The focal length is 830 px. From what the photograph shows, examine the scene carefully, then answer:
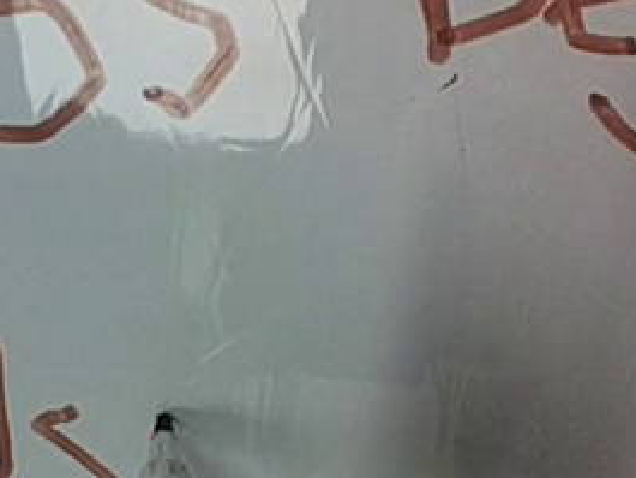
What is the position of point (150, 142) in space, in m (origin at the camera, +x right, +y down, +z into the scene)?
(-0.025, -0.015, 0.123)

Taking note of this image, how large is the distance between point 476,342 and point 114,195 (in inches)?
2.42

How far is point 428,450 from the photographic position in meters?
0.136

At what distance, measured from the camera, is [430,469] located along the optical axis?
0.137 metres

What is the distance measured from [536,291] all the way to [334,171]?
0.036 metres

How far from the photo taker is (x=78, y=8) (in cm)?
11.8

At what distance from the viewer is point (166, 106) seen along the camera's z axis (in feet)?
0.400

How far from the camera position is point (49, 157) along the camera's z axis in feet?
0.411

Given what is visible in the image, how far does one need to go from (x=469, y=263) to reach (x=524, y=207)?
0.012 m

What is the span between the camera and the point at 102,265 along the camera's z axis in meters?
0.130

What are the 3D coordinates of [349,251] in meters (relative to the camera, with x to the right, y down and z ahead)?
(0.005, 0.002, 0.126)

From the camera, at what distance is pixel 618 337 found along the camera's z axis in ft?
0.418

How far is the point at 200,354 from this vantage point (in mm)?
134

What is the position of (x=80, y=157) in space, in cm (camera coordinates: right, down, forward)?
(-3.7, -1.3, 12.5)

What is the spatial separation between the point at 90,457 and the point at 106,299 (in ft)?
0.105

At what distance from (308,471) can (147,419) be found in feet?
0.096

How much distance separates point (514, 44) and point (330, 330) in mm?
52

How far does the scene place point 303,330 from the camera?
0.131 metres
